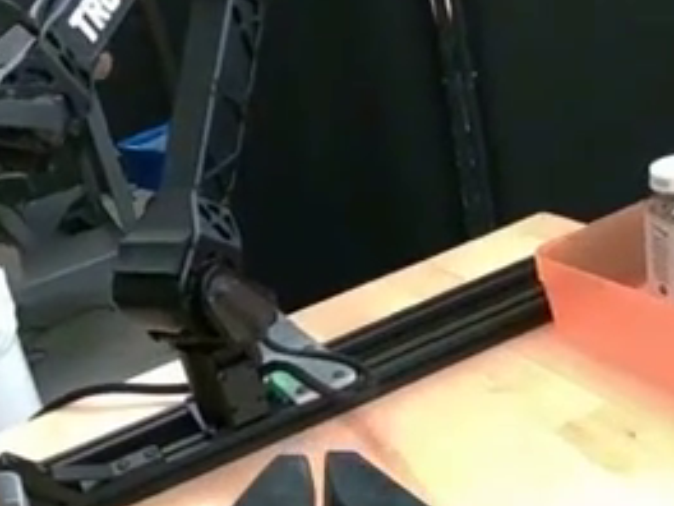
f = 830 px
- From the camera's point of view, is pixel (450, 208) or pixel (136, 111) farther away?
- Pixel (136, 111).
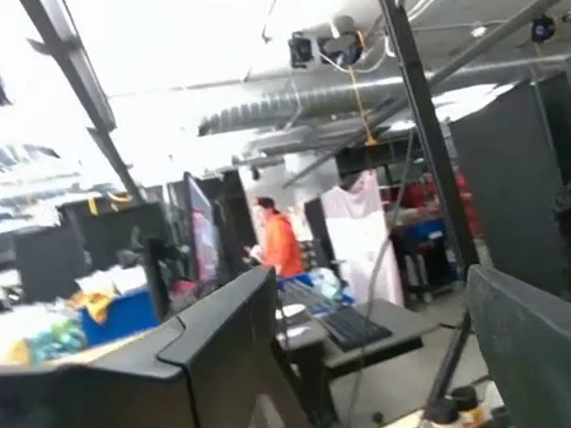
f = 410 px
- From the camera's point of view, is pixel (145, 83) or pixel (326, 229) farther away?
- Pixel (326, 229).
